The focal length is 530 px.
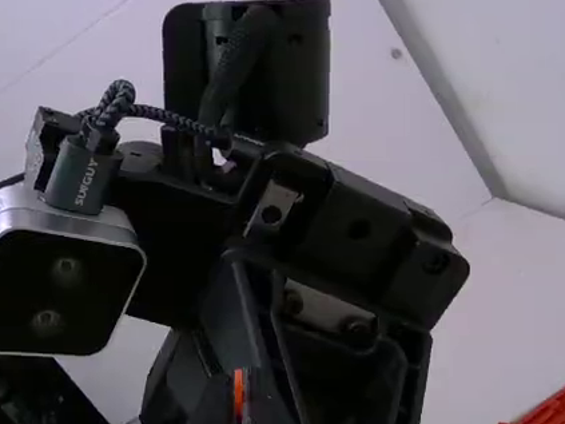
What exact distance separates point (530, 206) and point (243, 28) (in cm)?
82.5

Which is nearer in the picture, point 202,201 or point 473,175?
point 202,201

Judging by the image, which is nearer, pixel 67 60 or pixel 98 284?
pixel 98 284

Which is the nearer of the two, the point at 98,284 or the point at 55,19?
the point at 98,284

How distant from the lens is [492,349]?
0.643m

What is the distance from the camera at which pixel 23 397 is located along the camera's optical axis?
6.499ft

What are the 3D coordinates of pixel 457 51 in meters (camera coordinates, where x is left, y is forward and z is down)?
(-0.265, 0.818, -0.244)

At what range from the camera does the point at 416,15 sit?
0.861 m

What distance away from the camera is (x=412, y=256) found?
0.160 m

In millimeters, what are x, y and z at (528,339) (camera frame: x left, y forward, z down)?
(-281, 626, 146)

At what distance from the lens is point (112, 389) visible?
89.3cm

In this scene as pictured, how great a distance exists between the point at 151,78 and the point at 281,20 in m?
0.653

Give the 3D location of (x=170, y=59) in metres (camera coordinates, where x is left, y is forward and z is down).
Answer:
(0.046, 0.209, -0.062)

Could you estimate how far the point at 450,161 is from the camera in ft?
3.026

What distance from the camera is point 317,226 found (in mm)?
160

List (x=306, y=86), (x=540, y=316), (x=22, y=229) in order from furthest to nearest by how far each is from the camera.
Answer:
(x=540, y=316), (x=306, y=86), (x=22, y=229)

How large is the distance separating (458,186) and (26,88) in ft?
2.396

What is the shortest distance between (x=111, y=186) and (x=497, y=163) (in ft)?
2.878

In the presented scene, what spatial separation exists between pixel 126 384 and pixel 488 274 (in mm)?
614

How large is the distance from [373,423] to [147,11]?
0.770 meters

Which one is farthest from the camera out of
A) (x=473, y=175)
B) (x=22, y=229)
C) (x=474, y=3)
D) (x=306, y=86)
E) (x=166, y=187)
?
(x=473, y=175)

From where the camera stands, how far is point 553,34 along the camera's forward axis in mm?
613

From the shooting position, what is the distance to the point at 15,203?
5.36 inches
